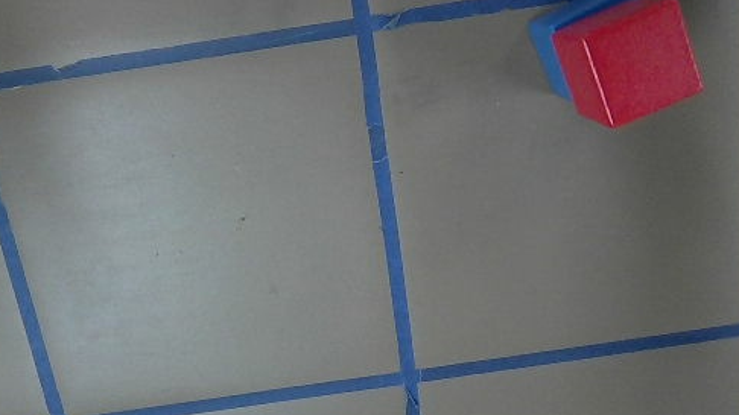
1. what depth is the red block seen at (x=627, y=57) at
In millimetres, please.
343 millimetres
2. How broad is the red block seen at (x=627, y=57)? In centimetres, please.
6.2 centimetres
